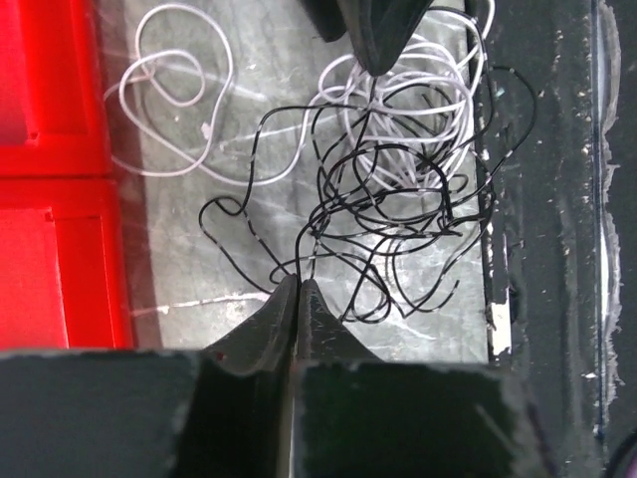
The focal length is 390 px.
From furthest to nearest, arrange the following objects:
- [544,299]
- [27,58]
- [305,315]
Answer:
[544,299], [27,58], [305,315]

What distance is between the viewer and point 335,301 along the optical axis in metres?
0.21

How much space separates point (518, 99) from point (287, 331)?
0.18 m

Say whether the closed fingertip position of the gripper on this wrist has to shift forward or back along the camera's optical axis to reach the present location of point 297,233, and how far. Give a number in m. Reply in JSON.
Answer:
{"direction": "forward", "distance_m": 0.051}

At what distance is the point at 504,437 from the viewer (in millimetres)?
30

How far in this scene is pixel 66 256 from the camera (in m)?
0.15

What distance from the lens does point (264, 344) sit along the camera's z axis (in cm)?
8.5

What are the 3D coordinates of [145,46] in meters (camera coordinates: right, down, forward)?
(-0.081, -0.092, 0.182)

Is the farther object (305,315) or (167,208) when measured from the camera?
(167,208)

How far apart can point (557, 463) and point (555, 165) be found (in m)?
0.17

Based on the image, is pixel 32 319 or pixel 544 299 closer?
pixel 32 319

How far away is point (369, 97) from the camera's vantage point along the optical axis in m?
0.19

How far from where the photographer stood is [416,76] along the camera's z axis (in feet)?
0.63

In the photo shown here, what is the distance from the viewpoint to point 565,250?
211 millimetres

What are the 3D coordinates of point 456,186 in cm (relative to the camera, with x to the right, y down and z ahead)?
(7.3, -2.9, 20.3)

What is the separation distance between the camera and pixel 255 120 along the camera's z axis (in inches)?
7.50

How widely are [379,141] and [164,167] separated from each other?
0.352ft

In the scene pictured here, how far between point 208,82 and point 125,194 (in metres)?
0.07

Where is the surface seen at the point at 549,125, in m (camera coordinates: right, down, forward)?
(0.121, -0.060, 0.201)

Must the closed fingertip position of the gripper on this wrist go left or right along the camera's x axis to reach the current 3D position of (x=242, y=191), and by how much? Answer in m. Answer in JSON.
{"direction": "left", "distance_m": 0.031}

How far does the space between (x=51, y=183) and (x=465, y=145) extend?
186 mm

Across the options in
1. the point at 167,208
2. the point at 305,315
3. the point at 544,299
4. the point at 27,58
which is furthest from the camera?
the point at 544,299

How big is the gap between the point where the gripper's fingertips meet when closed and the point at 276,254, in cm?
5.5

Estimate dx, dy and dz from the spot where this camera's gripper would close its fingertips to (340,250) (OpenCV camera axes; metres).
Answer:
(0.018, -0.013, 0.054)

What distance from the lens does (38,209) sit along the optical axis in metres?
0.14

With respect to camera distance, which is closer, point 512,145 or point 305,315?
point 305,315
